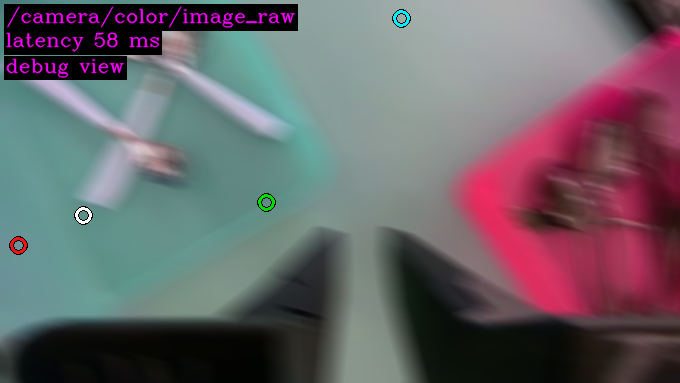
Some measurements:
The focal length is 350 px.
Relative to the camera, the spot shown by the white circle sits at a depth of 0.25 meters.
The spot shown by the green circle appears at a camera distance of 0.25 meters.
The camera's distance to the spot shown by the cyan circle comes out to 0.28 meters.
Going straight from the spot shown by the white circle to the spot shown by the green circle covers 0.13 meters.
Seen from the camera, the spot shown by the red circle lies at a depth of 0.24 meters.
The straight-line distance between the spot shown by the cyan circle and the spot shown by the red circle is 0.33 meters.
